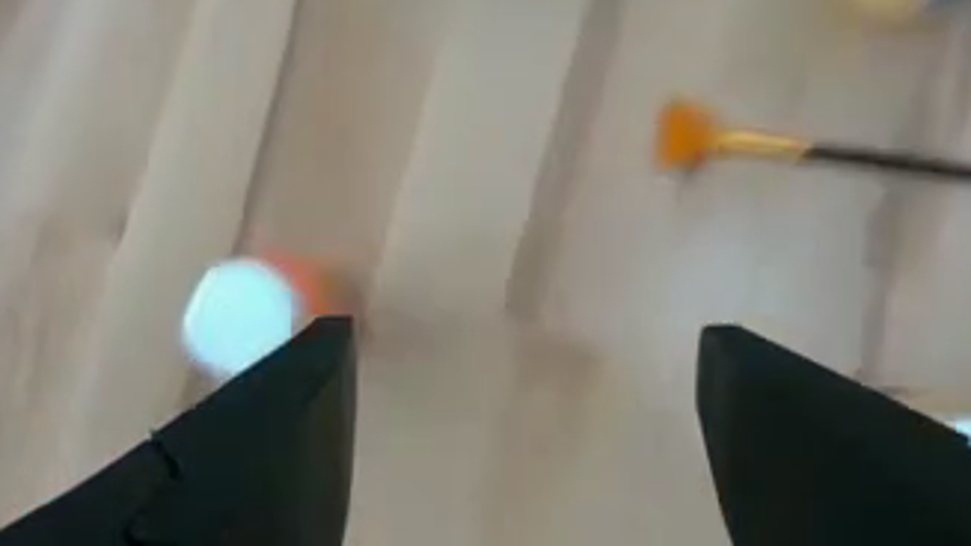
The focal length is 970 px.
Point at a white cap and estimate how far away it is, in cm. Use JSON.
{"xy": [244, 304], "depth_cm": 22.7}
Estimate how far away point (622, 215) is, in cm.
32.3
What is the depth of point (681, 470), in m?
0.311
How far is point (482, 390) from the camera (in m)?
0.319
